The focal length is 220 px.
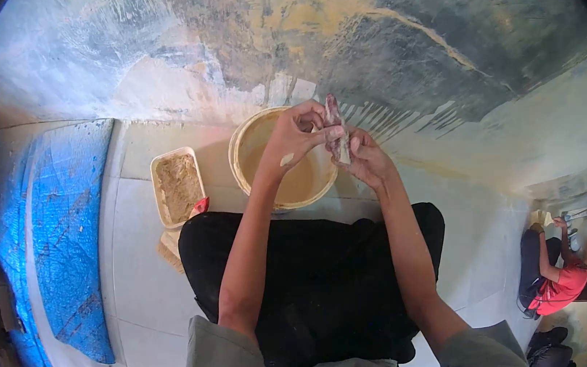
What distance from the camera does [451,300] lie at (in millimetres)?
550

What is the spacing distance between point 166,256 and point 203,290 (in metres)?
0.170

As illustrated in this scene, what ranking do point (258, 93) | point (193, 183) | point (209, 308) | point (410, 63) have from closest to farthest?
point (410, 63), point (209, 308), point (258, 93), point (193, 183)

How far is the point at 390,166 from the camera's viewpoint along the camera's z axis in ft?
1.142

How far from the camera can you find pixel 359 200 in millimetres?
584

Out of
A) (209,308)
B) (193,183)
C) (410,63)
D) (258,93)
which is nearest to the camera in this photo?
(410,63)

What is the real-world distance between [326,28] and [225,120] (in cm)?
34.8

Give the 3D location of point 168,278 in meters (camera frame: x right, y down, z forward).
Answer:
(-0.302, 0.226, 0.443)

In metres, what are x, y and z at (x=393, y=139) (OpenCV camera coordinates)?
(0.282, -0.126, 0.580)

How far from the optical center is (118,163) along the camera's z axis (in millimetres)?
482

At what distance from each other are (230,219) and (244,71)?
260 millimetres

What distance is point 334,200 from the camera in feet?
1.883

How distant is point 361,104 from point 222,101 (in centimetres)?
29.0

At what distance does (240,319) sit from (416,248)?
0.967 ft

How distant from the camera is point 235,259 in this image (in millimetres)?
303

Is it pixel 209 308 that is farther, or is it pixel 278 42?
pixel 209 308

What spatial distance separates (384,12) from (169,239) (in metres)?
0.572

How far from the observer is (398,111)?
0.410 metres

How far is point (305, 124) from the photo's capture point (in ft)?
1.128

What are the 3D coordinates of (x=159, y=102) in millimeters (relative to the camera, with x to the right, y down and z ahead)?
(-315, -193, 435)

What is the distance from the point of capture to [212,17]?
0.741 feet

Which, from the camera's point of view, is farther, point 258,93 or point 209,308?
point 258,93
